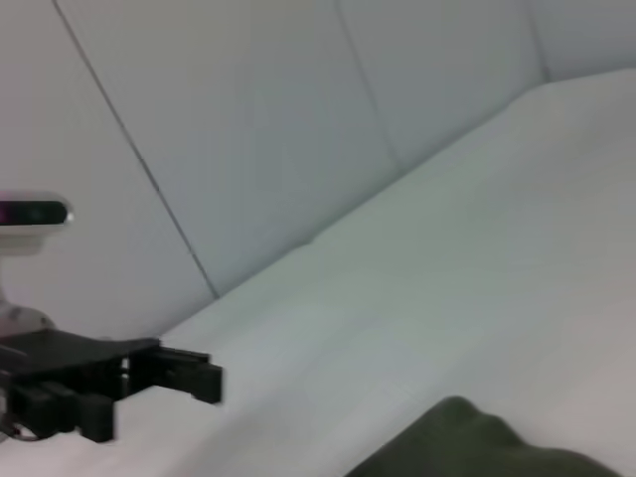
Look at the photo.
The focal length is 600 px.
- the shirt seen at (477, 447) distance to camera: 387 mm
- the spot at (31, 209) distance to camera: 385 mm
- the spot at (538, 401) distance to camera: 401 mm
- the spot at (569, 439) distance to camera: 362 mm
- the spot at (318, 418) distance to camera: 487 mm
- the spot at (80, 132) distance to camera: 772 mm
